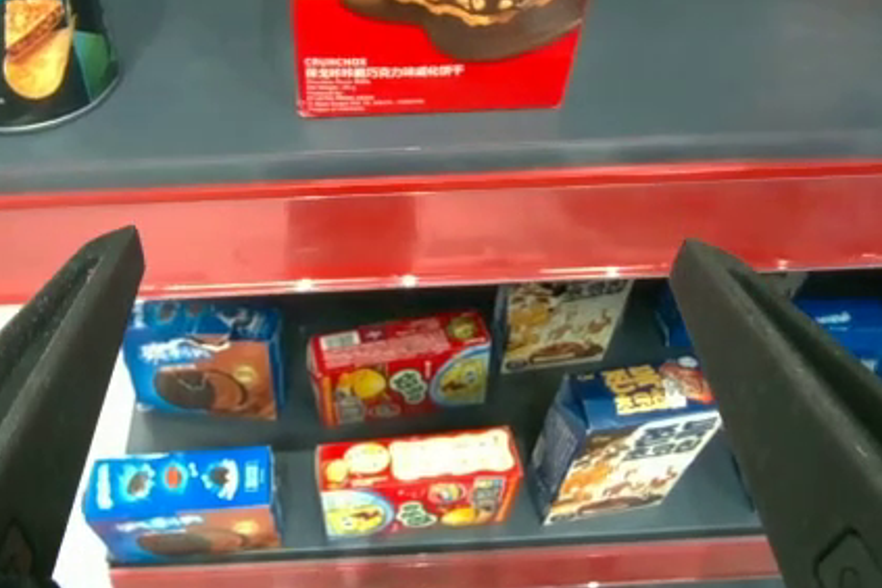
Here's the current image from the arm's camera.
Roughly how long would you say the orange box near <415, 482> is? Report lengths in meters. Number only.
0.140
